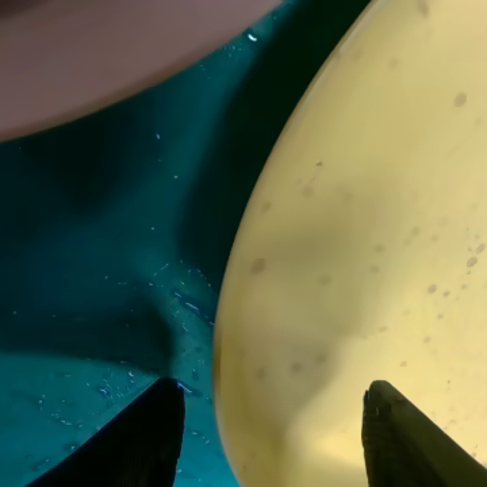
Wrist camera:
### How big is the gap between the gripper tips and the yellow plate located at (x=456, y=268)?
roughly 0.065 meters

